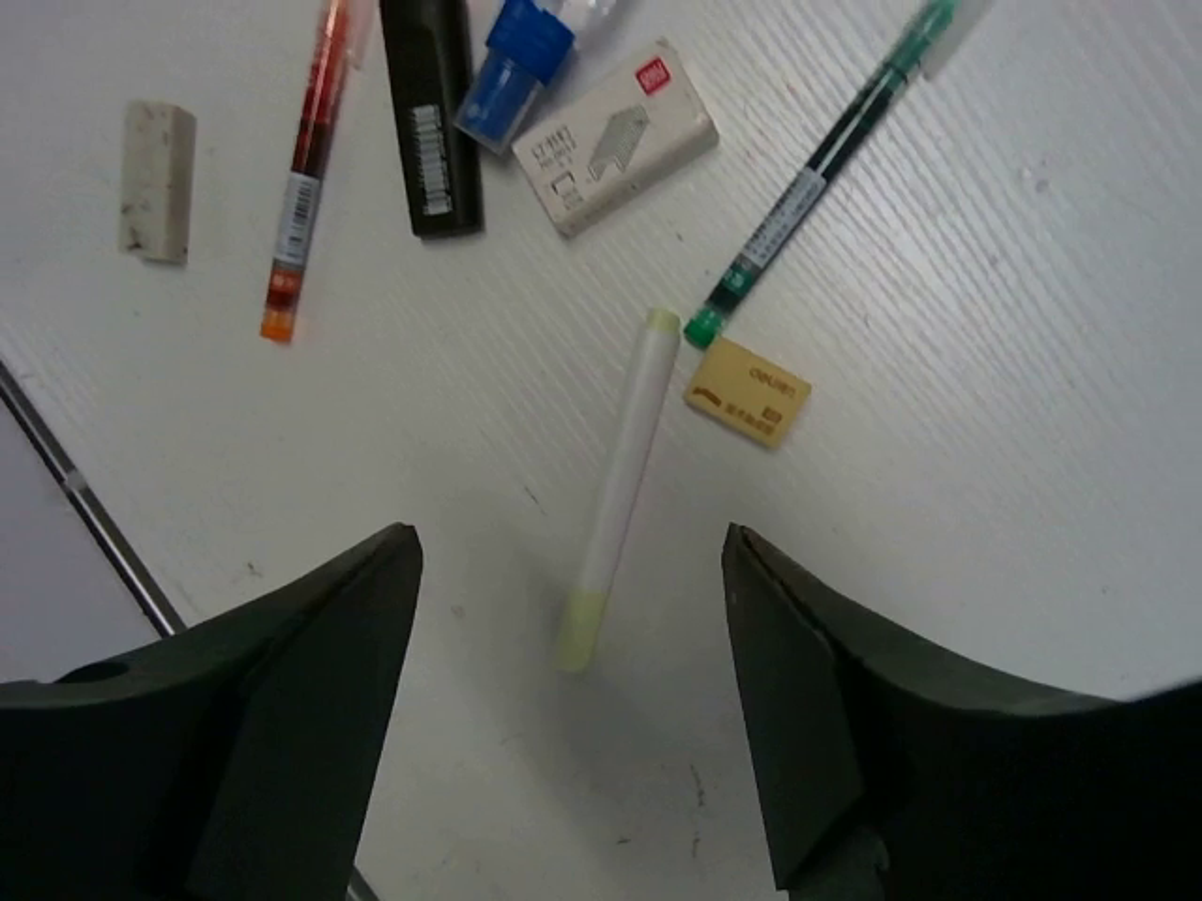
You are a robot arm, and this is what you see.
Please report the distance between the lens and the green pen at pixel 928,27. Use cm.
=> 20.0 centimetres
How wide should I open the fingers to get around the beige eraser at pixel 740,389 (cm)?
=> 3.2 centimetres
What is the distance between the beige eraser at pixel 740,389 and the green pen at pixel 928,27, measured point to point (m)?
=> 0.111 metres
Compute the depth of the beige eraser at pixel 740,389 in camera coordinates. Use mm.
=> 219 millimetres
